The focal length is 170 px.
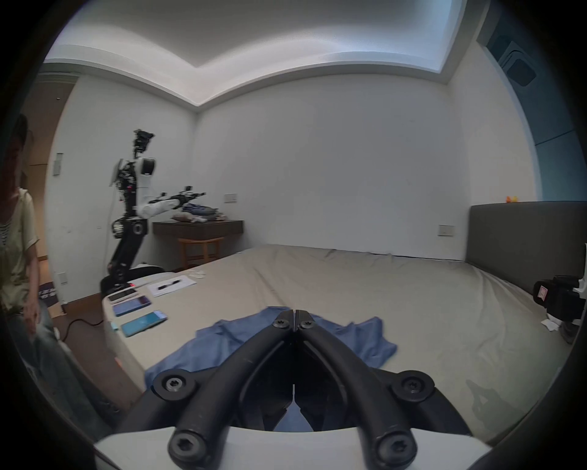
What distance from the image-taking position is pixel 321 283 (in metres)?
0.807

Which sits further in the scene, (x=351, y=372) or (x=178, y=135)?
(x=178, y=135)

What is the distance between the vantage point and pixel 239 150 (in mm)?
1737

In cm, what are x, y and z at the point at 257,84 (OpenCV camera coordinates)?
(-42.2, -176.2, 149.6)

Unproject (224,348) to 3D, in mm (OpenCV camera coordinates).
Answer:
(-163, 267, 337)

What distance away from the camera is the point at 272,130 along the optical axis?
1585 millimetres

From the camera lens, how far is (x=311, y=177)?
4.981 ft

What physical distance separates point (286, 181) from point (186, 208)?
1.050 meters

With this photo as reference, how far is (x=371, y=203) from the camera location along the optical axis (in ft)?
4.504

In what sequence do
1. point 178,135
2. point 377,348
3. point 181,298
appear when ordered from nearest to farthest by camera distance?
point 377,348, point 181,298, point 178,135

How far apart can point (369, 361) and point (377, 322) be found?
0.469 feet

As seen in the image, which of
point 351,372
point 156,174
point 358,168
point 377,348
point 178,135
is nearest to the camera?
point 351,372

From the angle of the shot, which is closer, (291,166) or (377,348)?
(377,348)

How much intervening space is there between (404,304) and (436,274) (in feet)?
1.704

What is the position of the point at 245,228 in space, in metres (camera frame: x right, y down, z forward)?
(-0.513, -0.084, 1.818)

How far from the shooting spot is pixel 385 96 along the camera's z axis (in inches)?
46.00

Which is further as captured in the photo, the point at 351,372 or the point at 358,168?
the point at 358,168

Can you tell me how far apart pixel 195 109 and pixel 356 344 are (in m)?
2.980

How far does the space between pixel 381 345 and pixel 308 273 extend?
608 mm

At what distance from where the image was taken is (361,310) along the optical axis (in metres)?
0.549

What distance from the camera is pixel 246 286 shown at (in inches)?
29.16

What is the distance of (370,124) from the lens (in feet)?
4.174

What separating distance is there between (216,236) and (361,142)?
5.026 feet
